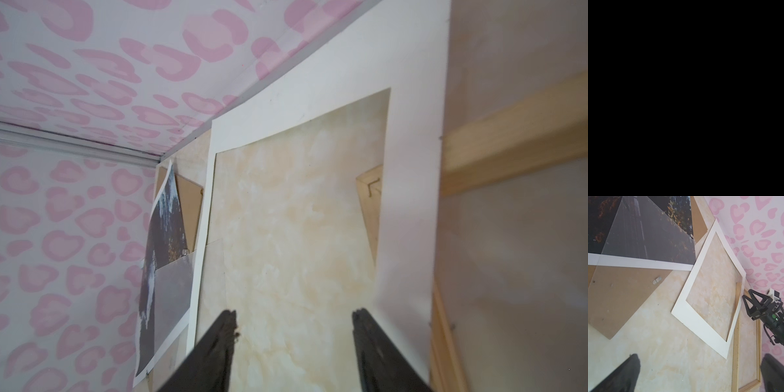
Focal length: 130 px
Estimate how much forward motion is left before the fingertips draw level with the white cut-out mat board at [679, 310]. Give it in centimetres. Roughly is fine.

About 20 centimetres

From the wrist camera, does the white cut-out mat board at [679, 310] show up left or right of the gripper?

Left

